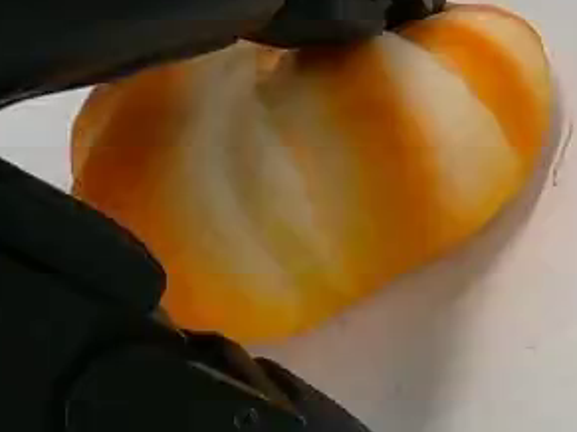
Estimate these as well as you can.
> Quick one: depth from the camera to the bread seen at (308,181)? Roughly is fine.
approximately 0.14 m
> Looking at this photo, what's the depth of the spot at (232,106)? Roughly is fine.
approximately 0.14 m
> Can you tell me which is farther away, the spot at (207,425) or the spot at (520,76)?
the spot at (520,76)
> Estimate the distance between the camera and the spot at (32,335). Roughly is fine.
approximately 0.08 m
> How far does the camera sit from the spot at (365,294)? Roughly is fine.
approximately 0.15 m
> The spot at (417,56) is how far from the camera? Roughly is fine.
approximately 0.15 m
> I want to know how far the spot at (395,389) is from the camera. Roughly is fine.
approximately 0.15 m
